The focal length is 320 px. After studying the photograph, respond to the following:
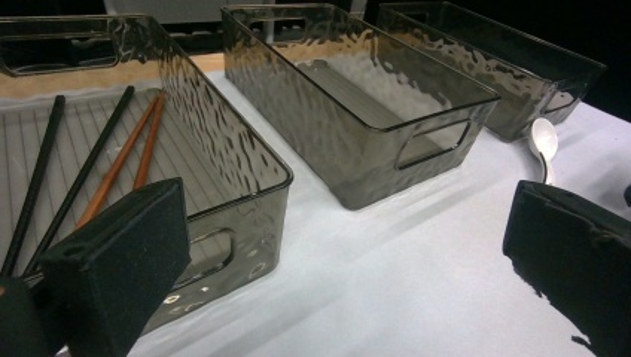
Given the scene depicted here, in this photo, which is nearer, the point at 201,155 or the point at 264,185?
the point at 264,185

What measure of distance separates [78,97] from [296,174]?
22.8cm

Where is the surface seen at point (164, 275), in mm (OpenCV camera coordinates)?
(-35, 22, 74)

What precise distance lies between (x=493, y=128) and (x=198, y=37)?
6.540 ft

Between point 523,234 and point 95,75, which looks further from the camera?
point 95,75

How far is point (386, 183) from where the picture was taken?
25.5 centimetres

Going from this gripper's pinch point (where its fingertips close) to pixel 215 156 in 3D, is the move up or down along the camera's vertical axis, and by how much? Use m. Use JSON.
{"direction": "up", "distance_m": 0.025}

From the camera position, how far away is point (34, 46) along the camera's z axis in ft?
4.560

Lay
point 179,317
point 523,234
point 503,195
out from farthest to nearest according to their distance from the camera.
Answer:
point 503,195, point 179,317, point 523,234

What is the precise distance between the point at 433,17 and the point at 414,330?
1.715 ft

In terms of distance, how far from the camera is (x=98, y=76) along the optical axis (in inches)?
12.23

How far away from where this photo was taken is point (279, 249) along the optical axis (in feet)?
0.633

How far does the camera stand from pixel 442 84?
12.59 inches

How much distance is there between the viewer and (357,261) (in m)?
0.222

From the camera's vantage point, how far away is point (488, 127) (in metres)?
0.383

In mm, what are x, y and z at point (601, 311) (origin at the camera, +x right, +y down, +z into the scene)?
(54, 25, 61)

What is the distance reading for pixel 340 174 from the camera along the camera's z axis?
250 millimetres

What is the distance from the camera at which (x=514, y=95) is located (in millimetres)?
349

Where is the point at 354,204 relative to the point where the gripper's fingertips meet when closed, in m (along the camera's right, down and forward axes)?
(0.021, 0.012, 0.138)

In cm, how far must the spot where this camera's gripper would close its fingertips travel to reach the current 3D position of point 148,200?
6.3

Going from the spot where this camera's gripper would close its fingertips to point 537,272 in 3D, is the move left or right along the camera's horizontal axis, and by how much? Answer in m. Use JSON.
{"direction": "right", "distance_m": 0.042}

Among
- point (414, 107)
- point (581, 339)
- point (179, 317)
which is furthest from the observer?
point (414, 107)

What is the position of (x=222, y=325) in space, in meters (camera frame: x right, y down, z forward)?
(-0.051, 0.081, 0.178)

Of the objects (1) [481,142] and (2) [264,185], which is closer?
(2) [264,185]

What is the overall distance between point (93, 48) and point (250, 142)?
6.161 ft

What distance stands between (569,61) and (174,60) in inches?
18.83

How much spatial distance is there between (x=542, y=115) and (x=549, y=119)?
0.038 meters
